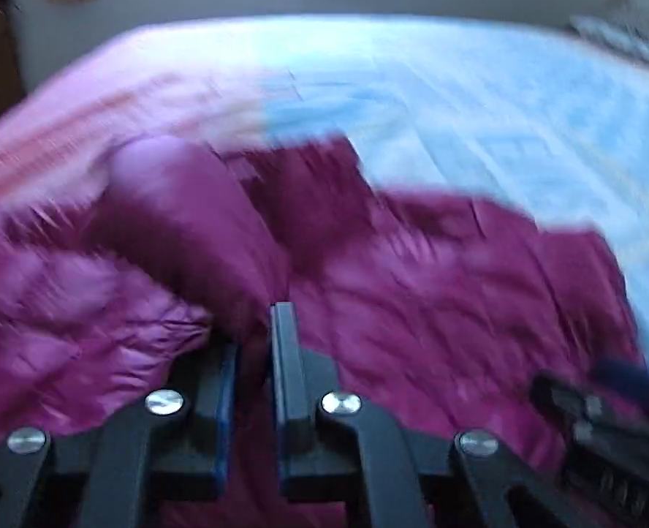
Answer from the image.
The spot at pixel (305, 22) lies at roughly 1019 mm from the camera.
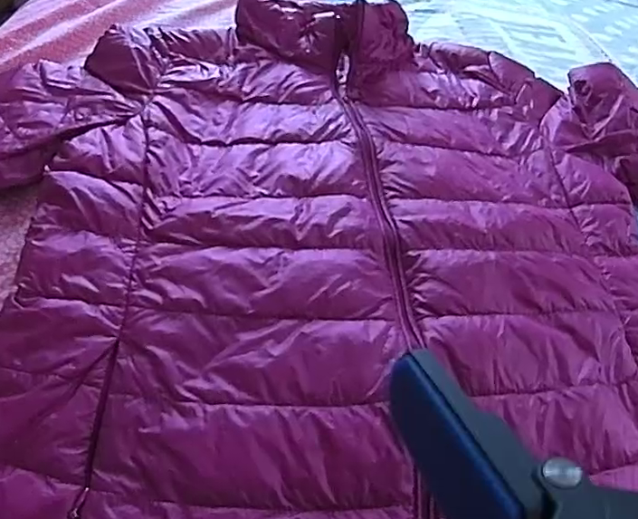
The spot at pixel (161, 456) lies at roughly 203 mm from the camera.
